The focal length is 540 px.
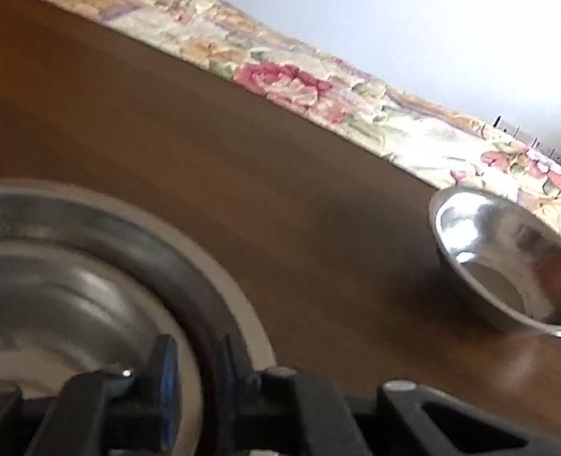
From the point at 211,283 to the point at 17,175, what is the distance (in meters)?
0.19

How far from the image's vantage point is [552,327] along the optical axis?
27.8 cm

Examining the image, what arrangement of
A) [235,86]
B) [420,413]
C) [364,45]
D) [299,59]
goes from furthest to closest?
[364,45] > [299,59] > [235,86] > [420,413]

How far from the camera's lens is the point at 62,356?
0.574 feet

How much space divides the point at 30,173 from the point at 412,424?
11.23 inches

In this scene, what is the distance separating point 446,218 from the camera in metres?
0.34

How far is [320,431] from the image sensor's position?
0.07 m

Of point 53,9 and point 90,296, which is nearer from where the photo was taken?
point 90,296

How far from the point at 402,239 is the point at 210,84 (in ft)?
0.70

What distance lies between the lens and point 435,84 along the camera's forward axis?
2.02m

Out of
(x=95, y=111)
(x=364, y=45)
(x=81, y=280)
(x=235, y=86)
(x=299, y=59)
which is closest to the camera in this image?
(x=81, y=280)

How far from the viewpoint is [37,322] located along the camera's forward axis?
17.4 centimetres

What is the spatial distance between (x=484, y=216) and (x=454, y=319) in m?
0.08

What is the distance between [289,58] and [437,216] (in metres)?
1.06

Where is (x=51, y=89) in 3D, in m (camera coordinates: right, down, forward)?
(-0.174, -0.107, 0.382)

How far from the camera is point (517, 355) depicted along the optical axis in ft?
1.03

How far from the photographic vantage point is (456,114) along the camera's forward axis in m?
1.32

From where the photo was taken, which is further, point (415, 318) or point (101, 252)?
point (415, 318)

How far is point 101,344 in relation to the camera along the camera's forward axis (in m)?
0.17

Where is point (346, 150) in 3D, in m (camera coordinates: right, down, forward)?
(0.055, -0.063, 0.439)

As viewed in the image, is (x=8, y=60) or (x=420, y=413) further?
(x=8, y=60)

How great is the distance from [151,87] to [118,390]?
1.205ft

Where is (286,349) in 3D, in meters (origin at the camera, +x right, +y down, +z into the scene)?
(0.003, 0.060, 0.263)
